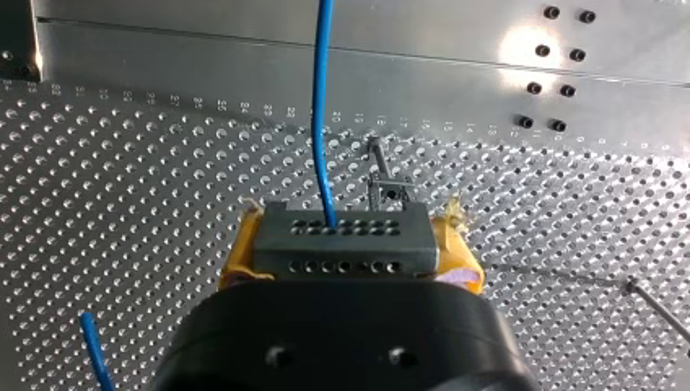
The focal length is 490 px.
What is the distance between the camera and point 324,237?
A. 0.211 m
B. 0.114 m
Answer: B
Please tell me the depth of point 492,274 as seen from the camera.
A. 0.490 m
B. 0.694 m
C. 0.981 m
D. 1.388 m
Answer: A
How far are point 443,155 and point 324,237 from each other?
A. 0.089 m
B. 0.176 m
C. 0.350 m
Answer: C
Quick sanity check: point 108,186 more than 0.85 m out from the camera?
A. No
B. Yes
Answer: A
How far into the scene is point 397,96, counting from the camera?
A. 0.235 m
B. 0.424 m
C. 0.072 m
D. 0.130 m
Answer: B
Could you tell me how far apart point 397,96 and point 171,150 really are?
A. 0.986 m
B. 0.452 m
C. 0.207 m
D. 2.151 m
Answer: C
Point 41,116 closer than 0.28 m to the lens?
A. No
B. Yes
Answer: A
